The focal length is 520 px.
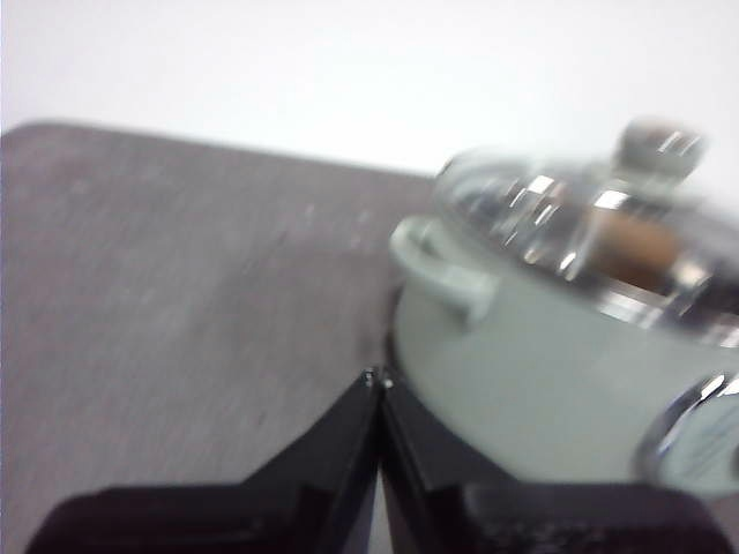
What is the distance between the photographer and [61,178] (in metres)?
0.557

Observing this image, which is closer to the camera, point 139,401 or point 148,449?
point 148,449

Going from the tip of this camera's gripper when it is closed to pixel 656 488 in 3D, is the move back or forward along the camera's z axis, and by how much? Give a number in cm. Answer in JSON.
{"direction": "back", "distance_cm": 7.5}

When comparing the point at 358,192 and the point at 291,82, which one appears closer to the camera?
the point at 358,192

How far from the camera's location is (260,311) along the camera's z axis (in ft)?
1.350

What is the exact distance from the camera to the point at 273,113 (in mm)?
746

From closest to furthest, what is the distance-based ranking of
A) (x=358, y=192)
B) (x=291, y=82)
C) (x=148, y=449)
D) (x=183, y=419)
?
1. (x=148, y=449)
2. (x=183, y=419)
3. (x=358, y=192)
4. (x=291, y=82)

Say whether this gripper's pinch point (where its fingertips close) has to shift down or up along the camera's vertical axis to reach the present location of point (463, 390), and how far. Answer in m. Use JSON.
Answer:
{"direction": "down", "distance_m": 0.037}

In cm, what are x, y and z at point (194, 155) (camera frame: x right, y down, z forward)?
(-24.3, -16.3, 69.6)

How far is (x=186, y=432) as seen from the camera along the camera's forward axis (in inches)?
11.62

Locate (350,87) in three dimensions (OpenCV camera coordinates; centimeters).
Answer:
(-3.9, -26.9, 74.0)

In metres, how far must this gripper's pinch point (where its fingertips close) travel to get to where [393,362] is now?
0.255

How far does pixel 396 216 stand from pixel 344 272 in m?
0.168

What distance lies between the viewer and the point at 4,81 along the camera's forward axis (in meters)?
0.672

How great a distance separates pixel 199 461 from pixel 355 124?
1.930 feet

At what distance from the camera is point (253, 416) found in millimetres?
315

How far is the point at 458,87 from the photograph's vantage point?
29.75 inches

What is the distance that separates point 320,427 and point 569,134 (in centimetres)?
81.4

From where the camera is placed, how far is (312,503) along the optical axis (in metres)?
0.062

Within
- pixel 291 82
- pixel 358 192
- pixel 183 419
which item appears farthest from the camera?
pixel 291 82

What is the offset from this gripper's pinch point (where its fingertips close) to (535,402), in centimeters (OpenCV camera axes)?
(7.9, 3.6, 13.1)

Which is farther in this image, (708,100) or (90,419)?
(708,100)

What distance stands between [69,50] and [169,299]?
0.471 metres

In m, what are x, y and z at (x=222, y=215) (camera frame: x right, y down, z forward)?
(-0.164, -0.066, 0.552)

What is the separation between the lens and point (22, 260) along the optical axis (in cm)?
41.2

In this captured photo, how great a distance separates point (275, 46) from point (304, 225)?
293mm

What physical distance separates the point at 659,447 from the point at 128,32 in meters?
0.733
